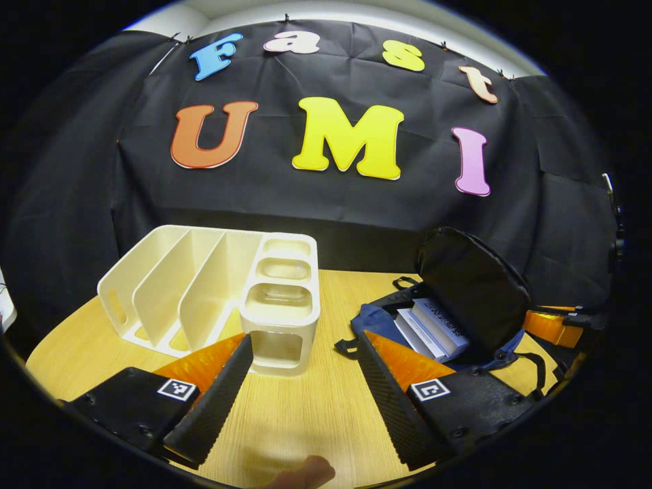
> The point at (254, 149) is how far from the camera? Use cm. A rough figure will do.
Roughly 59 cm from the viewpoint.
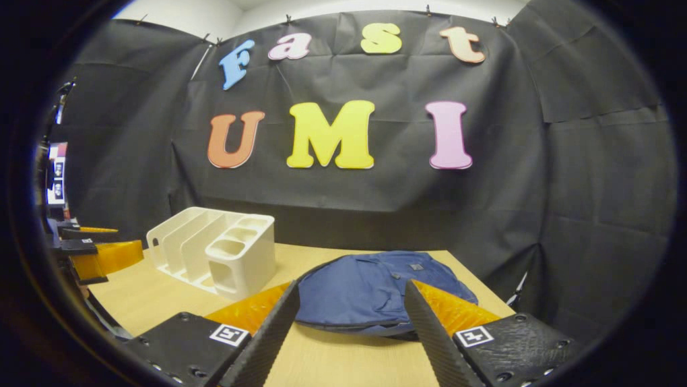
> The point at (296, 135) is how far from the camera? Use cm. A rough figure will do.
Roughly 85 cm from the viewpoint.
